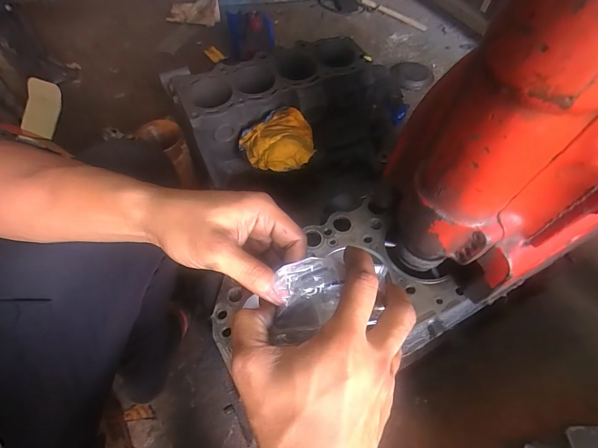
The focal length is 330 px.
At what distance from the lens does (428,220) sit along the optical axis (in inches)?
13.06

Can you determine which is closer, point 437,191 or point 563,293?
point 437,191

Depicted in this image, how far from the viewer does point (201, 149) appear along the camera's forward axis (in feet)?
2.390

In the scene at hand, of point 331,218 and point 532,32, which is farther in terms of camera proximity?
point 331,218

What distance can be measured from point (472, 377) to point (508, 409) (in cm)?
7.1

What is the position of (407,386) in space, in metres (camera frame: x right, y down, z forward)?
(0.204, 0.305, 0.640)

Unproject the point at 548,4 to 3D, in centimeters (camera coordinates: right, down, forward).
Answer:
(12.2, -10.8, 16.8)

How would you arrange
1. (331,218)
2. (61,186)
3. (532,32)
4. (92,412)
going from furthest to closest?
(331,218) → (92,412) → (61,186) → (532,32)

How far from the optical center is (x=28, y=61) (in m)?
1.006

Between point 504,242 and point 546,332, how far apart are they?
0.499m

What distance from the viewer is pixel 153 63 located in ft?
3.809

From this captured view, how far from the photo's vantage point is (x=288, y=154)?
647mm

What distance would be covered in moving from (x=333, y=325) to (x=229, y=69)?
2.130 ft

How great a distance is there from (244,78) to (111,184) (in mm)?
515

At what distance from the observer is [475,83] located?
235mm

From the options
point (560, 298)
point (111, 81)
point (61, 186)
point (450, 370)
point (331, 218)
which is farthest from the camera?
point (111, 81)

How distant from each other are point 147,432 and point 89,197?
534 mm

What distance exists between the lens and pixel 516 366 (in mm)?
652

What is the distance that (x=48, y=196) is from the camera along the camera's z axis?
27.4 cm

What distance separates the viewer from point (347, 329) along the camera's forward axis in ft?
0.666

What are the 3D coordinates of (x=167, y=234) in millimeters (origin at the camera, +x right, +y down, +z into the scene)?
(-92, 7, 229)

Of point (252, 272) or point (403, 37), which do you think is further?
point (403, 37)

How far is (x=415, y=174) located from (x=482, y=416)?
20.40 inches
